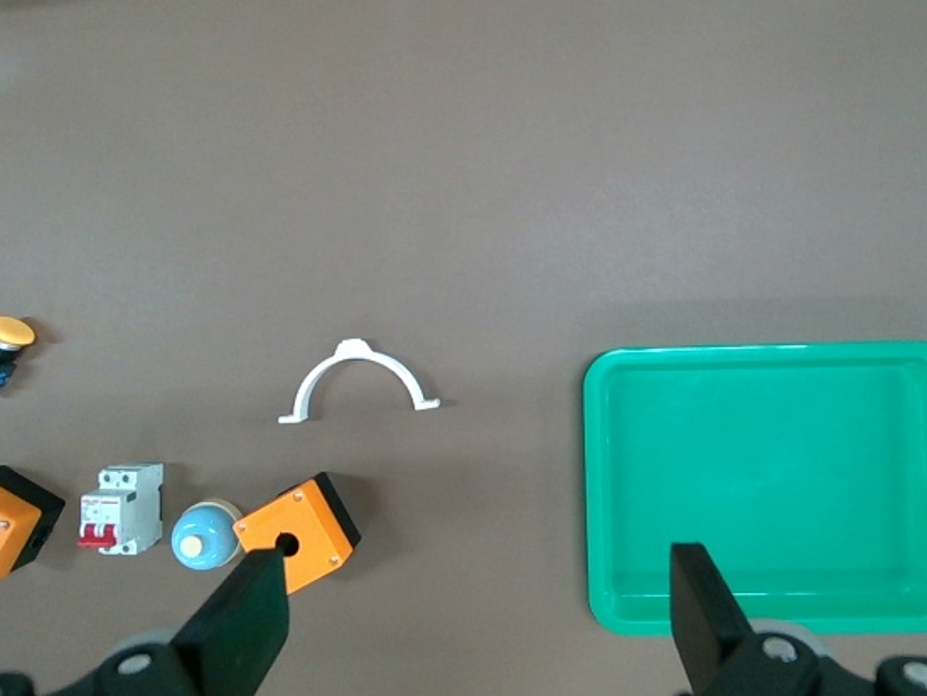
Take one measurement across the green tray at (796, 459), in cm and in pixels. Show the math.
Physical size ≈ 25.3 cm
Opposite edges: (768, 346), (774, 617)
Size in pixels = sqrt((774 - 768)^2 + (617 - 346)^2) = 271 px
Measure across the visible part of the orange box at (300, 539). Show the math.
Physical size ≈ 7.8 cm
Opposite edges: (278, 498), (321, 576)
Size in pixels = sqrt((321 - 278)^2 + (576 - 498)^2) = 89 px
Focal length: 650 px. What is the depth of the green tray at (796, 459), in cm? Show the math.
Depth = focal length * physical size / size in pixels = 650 * 25.3 / 271 = 60.7 cm
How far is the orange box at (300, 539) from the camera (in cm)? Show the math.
Depth = focal length * physical size / size in pixels = 650 * 7.8 / 89 = 57.0 cm
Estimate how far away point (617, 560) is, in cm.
61.7
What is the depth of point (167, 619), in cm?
63.6
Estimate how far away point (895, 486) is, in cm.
60.6
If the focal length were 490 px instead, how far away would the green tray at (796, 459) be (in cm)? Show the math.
Depth = focal length * physical size / size in pixels = 490 * 25.3 / 271 = 45.7 cm
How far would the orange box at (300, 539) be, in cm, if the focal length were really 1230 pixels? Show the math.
Depth = focal length * physical size / size in pixels = 1230 * 7.8 / 89 = 107.8 cm
